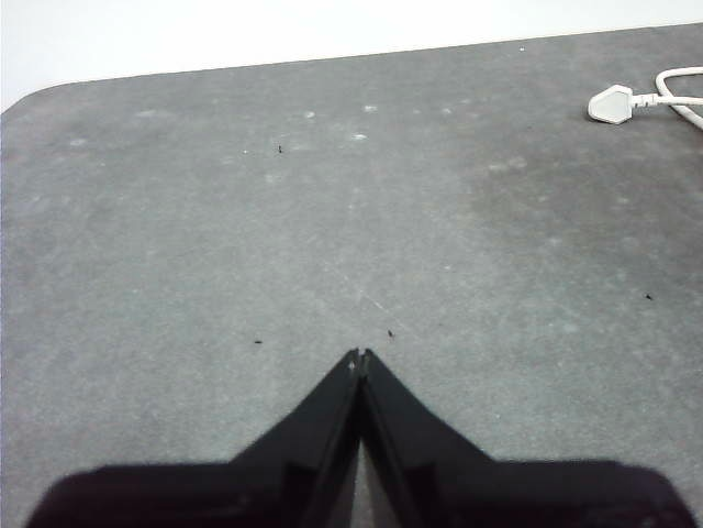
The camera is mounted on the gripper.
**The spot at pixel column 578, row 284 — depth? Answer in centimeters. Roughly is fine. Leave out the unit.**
29

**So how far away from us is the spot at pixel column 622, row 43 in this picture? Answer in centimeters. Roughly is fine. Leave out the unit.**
65

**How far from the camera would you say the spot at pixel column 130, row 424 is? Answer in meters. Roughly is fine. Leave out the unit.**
0.24

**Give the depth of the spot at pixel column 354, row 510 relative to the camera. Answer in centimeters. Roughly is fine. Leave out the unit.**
20

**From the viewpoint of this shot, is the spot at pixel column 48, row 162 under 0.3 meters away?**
nope

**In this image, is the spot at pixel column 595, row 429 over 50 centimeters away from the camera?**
nope

